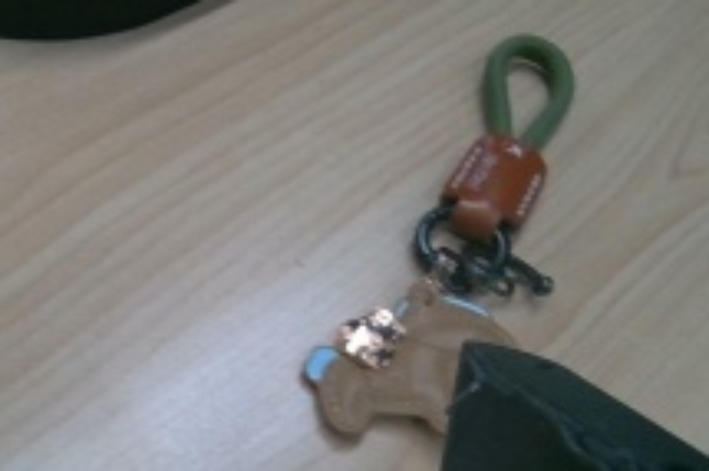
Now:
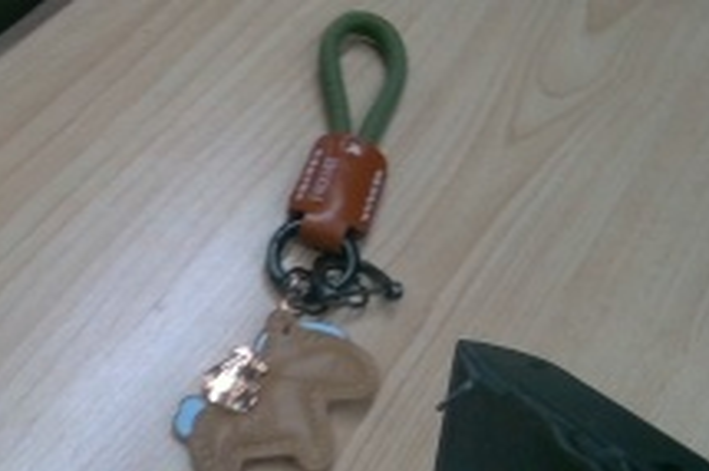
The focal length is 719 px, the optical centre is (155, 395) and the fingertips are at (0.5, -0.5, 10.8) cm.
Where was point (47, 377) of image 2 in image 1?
[183, 305]
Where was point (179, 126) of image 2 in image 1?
[340, 111]
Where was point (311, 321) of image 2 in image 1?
[455, 298]
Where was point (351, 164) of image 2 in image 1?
[510, 163]
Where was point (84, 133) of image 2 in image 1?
[247, 102]
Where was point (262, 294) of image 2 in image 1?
[406, 268]
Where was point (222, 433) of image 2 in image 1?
[353, 384]
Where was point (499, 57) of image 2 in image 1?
[668, 100]
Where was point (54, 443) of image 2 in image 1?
[182, 364]
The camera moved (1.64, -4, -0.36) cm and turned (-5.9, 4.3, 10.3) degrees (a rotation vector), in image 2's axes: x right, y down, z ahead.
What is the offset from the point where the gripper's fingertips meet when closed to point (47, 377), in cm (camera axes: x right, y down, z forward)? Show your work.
Same point in image 1: (183, 305)
Lens distortion: small
Corrected for the turn = (183, 305) rotated by (5.9, -4.3, -10.3) degrees = (106, 230)
Disparity in y = 230 - 377 = -147 px
Pixels from centre = 230 - 395 = -165 px
Depth = (focal length * move down - pixels from centre * move ahead) / disparity = (719 * (-4) - (-165) * (-0.36)) / (-147) = (-2876 - 59.4) / (-147) = -2935.4 / (-147) = 20.0 cm
Right of the camera = (x - centre x) * depth / focal length = (47 - 155) * 20.0 / 719 = -3.0 cm
Down from the camera = (y - centre y) * depth / focal length = (377 - 395) * 20.0 / 719 = -0.5 cm
Offset = (right, down, depth) - fingertips = (-3.0, -0.5, 20.0) - (0.5, -0.5, 10.8) = (-3.5, 0.0, 9.2) cm
Between the fingers? no
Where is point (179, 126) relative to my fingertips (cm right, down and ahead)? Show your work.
Same point in image 1: (340, 111)
Lens distortion: small
Corrected for the turn = (340, 111) rotated by (5.9, -4.3, -10.3) degrees = (229, 1)
Disparity in y = 1 - 126 = -125 px
Pixels from centre = 1 - 395 = -394 px
Depth = (focal length * move down - pixels from centre * move ahead) / disparity = (719 * (-4) - (-394) * (-0.36)) / (-125) = (-2876 - 141.84) / (-125) = -3017.84 / (-125) = 24.1 cm
Right of the camera = (x - centre x) * depth / focal length = (179 - 155) * 24.1 / 719 = 0.8 cm
Down from the camera = (y - centre y) * depth / focal length = (126 - 395) * 24.1 / 719 = -9.0 cm
Offset = (right, down, depth) - fingertips = (0.8, -9.0, 24.1) - (0.5, -0.5, 10.8) = (0.3, -8.5, 13.3) cm
Between the fingers? no
